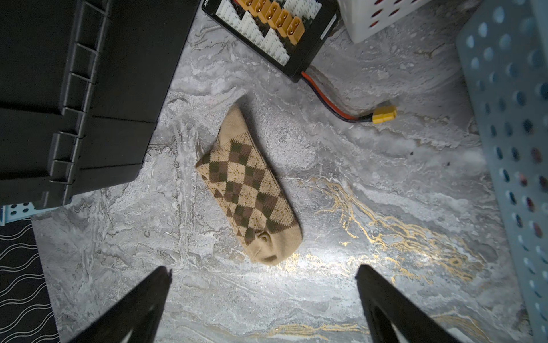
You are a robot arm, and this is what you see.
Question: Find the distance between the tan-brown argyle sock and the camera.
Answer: Roughly 23.4 cm.

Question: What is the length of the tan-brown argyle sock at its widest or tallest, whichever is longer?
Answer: Roughly 15.1 cm.

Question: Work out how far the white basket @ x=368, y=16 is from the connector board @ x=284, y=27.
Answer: Roughly 7.7 cm.

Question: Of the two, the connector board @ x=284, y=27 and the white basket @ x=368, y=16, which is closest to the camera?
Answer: The white basket.

